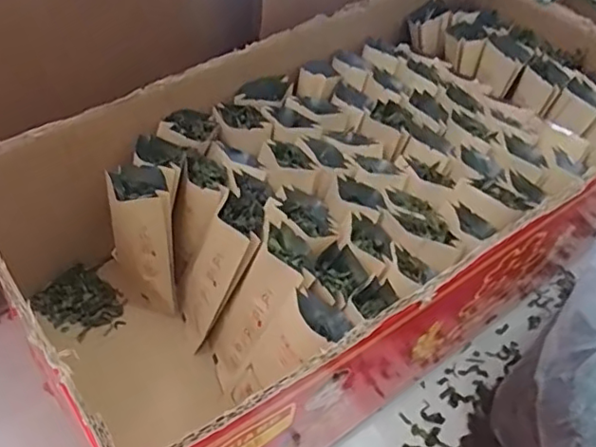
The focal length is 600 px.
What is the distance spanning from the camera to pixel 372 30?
0.502 meters

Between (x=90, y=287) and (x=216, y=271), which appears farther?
(x=90, y=287)

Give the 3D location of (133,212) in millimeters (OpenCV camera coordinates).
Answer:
(-98, -6, 345)

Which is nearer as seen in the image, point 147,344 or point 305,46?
point 147,344

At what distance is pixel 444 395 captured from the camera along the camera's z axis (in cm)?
41.8

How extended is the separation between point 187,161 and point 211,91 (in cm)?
6.6

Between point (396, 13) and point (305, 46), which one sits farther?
point (396, 13)

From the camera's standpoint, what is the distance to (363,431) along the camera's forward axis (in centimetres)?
39.0

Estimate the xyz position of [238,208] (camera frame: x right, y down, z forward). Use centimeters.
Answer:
(-3.7, -0.9, 36.1)

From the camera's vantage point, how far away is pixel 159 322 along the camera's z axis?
1.336 feet

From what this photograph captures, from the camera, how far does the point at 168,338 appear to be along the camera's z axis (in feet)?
1.312

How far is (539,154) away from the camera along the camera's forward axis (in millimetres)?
436

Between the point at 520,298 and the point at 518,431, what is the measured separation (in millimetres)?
128

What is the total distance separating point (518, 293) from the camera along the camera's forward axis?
19.20 inches

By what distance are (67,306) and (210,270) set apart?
0.127 meters

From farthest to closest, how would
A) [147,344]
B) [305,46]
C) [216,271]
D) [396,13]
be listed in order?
[396,13]
[305,46]
[147,344]
[216,271]

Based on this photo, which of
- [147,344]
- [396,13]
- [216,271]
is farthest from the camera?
[396,13]

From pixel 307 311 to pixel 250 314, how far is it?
3.6 cm

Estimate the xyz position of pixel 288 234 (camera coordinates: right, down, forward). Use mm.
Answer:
(-7, 7, 359)

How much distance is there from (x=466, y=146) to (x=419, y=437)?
0.645ft

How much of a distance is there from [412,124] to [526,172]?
0.267 feet

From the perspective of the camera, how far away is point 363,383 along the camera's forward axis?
0.416 metres

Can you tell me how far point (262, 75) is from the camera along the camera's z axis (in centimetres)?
45.1
